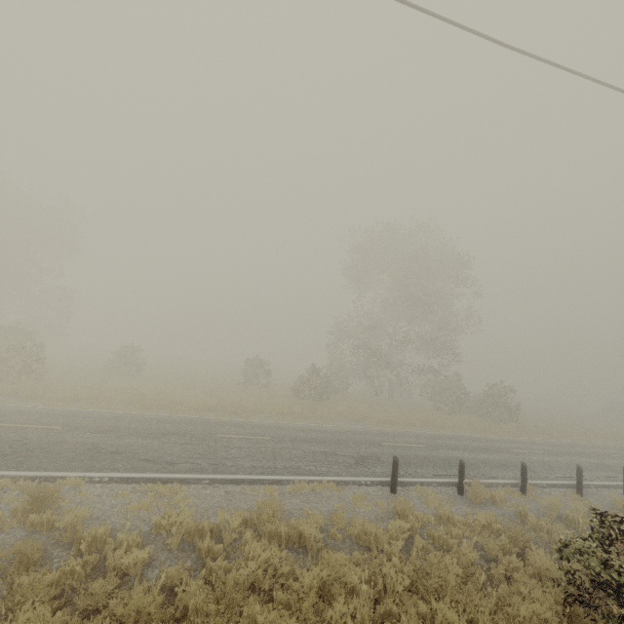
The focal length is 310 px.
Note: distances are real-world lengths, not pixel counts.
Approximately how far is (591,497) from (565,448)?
861 cm

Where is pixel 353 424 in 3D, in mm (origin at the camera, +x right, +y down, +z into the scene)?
(2544, 6914, 19156)

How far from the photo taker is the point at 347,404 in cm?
2612

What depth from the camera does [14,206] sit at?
31500 mm

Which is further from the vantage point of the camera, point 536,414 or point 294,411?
point 536,414

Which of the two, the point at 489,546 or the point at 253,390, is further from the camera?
the point at 253,390

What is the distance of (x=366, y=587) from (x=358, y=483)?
15.7 feet

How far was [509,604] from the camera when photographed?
5.41m

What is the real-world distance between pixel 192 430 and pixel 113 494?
522cm

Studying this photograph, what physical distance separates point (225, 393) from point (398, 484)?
56.0 ft

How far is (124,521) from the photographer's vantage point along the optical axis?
6.44m

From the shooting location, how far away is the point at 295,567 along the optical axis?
5.61 metres

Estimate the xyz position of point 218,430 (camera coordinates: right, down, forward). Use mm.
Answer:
(-3894, 4954, 13047)

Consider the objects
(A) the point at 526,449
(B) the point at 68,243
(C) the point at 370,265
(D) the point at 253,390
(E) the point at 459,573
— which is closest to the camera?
(E) the point at 459,573

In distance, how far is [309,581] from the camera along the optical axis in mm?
4859

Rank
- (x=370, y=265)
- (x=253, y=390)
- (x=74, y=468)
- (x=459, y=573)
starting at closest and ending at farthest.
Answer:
(x=459, y=573) → (x=74, y=468) → (x=253, y=390) → (x=370, y=265)

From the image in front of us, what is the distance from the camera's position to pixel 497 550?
7.07 metres

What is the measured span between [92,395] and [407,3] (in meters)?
20.4

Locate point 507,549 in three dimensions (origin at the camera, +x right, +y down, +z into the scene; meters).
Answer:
(4.35, 5.28, 6.95)

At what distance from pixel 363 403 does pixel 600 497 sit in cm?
1658

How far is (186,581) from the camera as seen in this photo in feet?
16.3

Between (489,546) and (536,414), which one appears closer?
(489,546)
